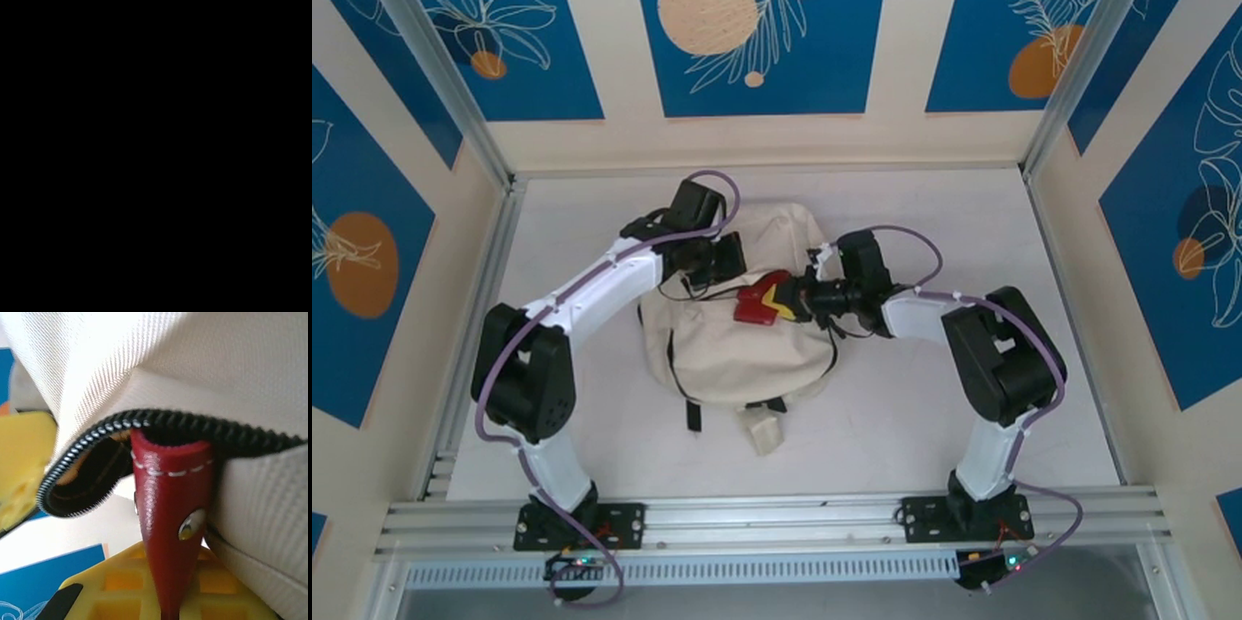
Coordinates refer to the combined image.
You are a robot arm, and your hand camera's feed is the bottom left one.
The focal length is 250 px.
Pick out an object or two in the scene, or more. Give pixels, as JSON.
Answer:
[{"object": "pencil case", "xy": [271, 389]}]

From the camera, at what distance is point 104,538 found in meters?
0.76

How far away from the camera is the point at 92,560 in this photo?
754mm

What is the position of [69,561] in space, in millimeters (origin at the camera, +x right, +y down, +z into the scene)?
(-241, 273, 731)

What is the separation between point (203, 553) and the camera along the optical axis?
0.266 ft

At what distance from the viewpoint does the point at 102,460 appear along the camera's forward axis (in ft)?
0.34

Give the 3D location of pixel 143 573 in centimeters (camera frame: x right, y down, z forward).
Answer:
(-0.3, 3.0, 7.0)

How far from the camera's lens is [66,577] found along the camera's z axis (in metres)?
0.74

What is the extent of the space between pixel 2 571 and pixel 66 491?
739mm

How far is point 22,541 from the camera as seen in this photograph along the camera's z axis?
2.221 feet

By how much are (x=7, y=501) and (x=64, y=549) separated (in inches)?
27.10

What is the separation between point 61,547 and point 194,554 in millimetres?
739

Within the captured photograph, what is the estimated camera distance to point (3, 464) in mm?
96

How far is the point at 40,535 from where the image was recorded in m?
0.69

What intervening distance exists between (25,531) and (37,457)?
66.1 centimetres

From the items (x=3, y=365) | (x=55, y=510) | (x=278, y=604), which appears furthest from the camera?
(x=3, y=365)

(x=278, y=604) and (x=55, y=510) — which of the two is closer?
(x=278, y=604)

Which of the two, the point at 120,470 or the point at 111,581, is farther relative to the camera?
the point at 120,470
